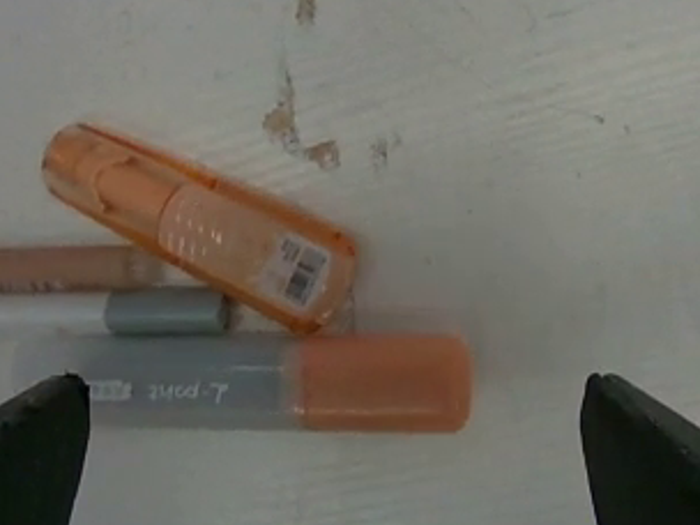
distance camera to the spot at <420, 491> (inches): 9.3
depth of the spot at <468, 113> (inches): 8.8
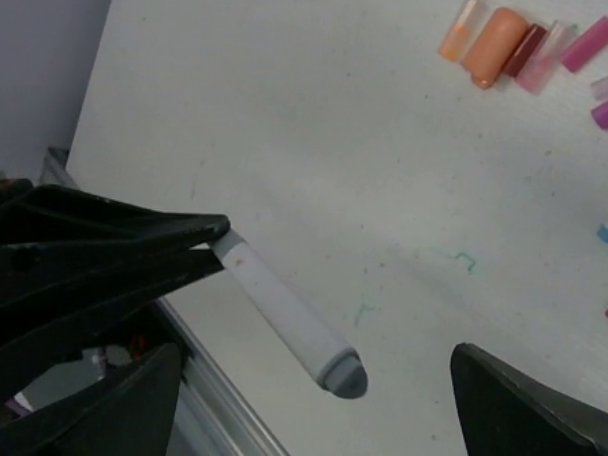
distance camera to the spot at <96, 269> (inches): 7.5
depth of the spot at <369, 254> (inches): 15.5
